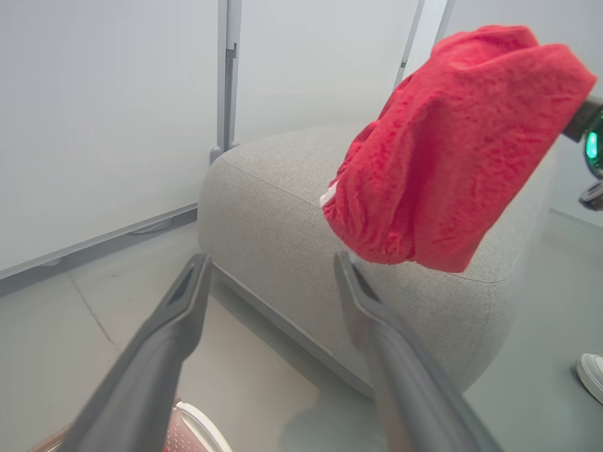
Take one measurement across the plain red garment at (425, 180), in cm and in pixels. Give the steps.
Actual size ≈ 15.8 cm
Edge pixels: (369, 261), (531, 32)
Size in the image = sqrt((531 - 369)^2 + (261 - 32)^2) = 281 px
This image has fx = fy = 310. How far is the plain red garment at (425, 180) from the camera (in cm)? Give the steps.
Distance from the camera = focal length * actual size / size in the image = 310 * 15.8 / 281 = 17.4 cm
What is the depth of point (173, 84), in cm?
70.5
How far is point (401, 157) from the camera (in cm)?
17.6
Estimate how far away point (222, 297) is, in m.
0.705
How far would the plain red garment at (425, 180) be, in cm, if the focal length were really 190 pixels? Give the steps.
Distance from the camera = focal length * actual size / size in the image = 190 * 15.8 / 281 = 10.7 cm
